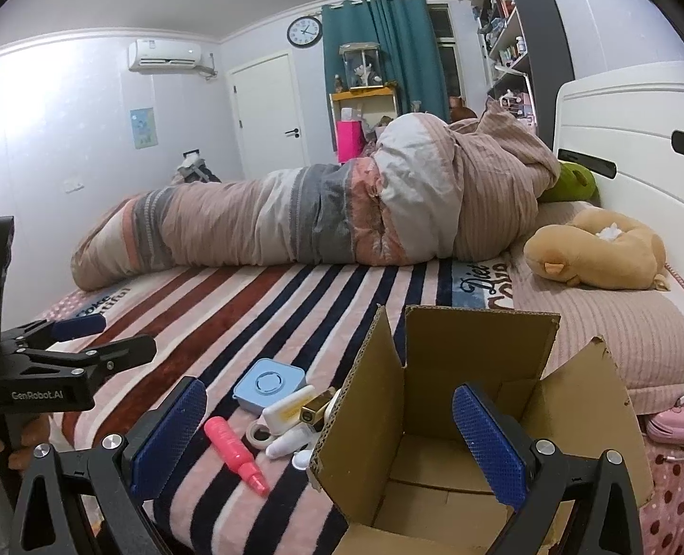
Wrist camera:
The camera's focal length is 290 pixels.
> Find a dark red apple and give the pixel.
not in frame
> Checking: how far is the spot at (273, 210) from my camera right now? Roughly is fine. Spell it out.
six hundred eighty-seven millimetres
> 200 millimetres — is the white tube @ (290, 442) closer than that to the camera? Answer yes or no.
no
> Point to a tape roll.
(261, 433)
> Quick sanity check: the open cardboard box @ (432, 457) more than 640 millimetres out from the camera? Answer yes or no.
no
